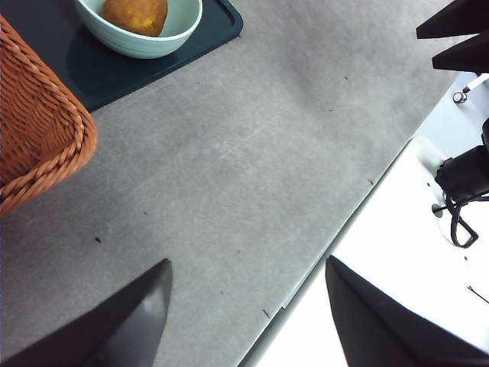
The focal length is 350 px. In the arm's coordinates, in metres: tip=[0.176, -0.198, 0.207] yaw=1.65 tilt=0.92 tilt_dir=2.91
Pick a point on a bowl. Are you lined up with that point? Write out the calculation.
Bowl: pixel (184, 17)
Where the gripper would land if lowered straight down: (166, 327)
Error right in the image ≈ -0.023 m, ignoring height (the point only appears right of the landing spot because of the viewpoint)
Error up in the image ≈ 0.292 m
Image right, in the arm's axes = (cos(yaw), sin(yaw)) = (cos(1.65), sin(1.65)) = (-0.079, 0.997)
Image up, in the arm's axes = (-sin(yaw), cos(yaw)) = (-0.997, -0.079)
Move = error right × image right + error up × image up = -0.023 × (-0.079, 0.997) + 0.292 × (-0.997, -0.079) = (-0.289, -0.046) m
Goal = tip + move = (0.176, -0.198) + (-0.289, -0.046) = (-0.113, -0.244) m
Distance to move = √((-0.289)² + (-0.046)²) = 0.293 m
Lined up (within 0.02 m)? 0.293 ≥ 0.02, so no
